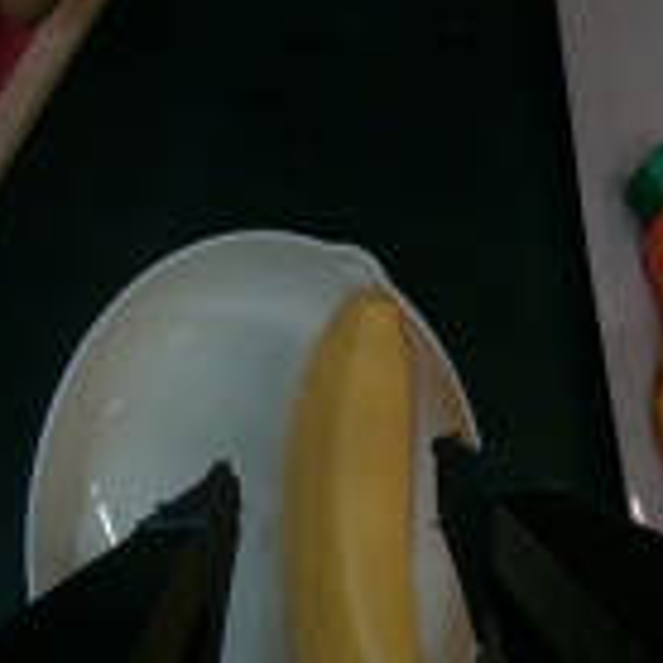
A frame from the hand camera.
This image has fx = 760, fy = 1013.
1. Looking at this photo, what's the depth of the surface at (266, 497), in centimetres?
21.0 centimetres
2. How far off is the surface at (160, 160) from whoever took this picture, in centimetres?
23.7 centimetres
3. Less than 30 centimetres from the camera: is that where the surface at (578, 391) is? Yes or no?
yes
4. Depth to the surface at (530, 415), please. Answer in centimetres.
24.0 centimetres
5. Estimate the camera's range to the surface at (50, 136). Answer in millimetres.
232 millimetres
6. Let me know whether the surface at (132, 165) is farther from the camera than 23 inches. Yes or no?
no
